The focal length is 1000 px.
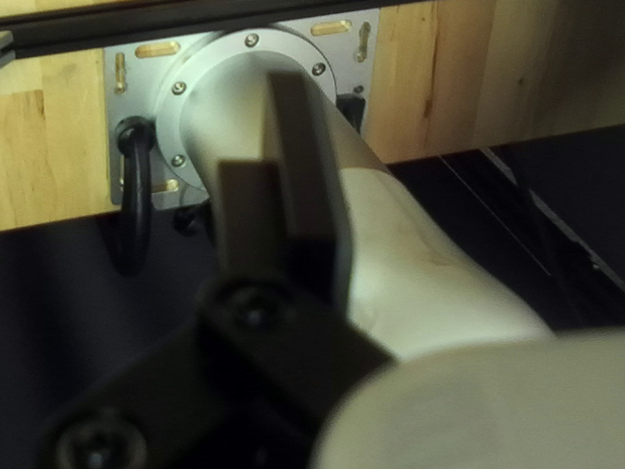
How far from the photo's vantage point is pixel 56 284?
909 mm

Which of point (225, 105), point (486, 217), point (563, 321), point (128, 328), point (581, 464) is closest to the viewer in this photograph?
point (581, 464)

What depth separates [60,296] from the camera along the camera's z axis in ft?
2.940

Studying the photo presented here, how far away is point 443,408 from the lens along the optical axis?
7.7cm

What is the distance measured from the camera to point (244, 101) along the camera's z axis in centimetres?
55.6

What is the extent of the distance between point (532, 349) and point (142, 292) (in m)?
0.840

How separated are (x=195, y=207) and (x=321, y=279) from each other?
59.7 cm

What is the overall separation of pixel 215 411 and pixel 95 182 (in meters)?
0.579

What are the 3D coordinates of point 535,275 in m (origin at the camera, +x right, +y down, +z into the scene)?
(0.201, 0.036, 0.968)

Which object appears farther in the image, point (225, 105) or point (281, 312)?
point (225, 105)

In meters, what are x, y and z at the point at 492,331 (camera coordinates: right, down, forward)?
(0.072, 0.039, 0.430)

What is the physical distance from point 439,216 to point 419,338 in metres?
0.612

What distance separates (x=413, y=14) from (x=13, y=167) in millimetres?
285

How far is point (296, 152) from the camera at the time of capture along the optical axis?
0.398 ft

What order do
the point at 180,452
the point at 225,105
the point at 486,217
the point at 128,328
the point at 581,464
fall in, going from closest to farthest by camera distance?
the point at 581,464
the point at 180,452
the point at 225,105
the point at 128,328
the point at 486,217

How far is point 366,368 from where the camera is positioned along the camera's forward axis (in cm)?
9.3

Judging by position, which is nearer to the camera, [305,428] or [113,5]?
[305,428]

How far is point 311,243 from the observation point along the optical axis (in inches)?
4.31

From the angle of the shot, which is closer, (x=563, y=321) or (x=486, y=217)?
(x=563, y=321)

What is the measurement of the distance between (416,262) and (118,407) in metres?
0.352

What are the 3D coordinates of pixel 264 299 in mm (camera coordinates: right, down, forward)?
(-5, 7, 104)

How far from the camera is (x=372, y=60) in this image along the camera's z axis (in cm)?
68.2

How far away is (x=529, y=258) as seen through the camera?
98.8 centimetres
